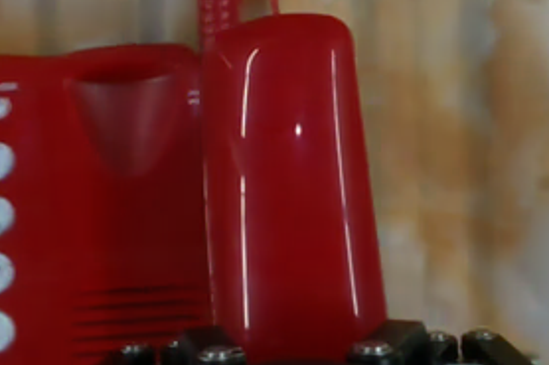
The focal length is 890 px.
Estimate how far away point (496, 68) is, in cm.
32.3
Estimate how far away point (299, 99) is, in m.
0.19
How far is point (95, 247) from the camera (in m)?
0.29
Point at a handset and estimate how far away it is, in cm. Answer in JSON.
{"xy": [291, 231], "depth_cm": 18.3}
